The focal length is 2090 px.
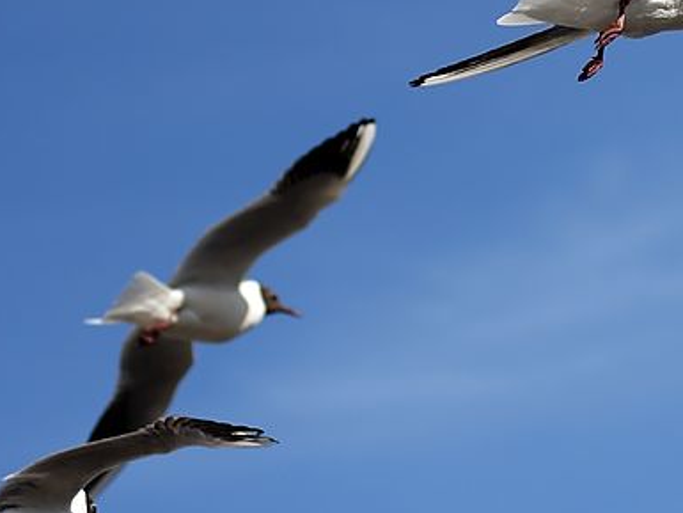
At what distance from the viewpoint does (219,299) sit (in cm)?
1446

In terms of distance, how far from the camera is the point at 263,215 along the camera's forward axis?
44.7 ft

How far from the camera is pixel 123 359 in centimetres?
1474

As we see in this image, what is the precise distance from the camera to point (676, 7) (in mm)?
9262

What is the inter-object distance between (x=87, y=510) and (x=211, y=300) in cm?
272

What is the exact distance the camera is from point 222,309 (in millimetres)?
14489

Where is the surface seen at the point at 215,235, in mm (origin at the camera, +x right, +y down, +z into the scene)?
(-831, -142, 13896)

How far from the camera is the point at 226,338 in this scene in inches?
583

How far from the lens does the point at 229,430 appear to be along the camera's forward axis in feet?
30.1

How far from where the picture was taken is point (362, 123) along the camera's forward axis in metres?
13.2

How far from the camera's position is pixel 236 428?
914 cm

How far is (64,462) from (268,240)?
3712 mm

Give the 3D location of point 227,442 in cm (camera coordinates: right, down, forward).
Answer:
(-49, 81, 921)

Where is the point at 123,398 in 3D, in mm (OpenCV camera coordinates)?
(-1531, 997, 14859)
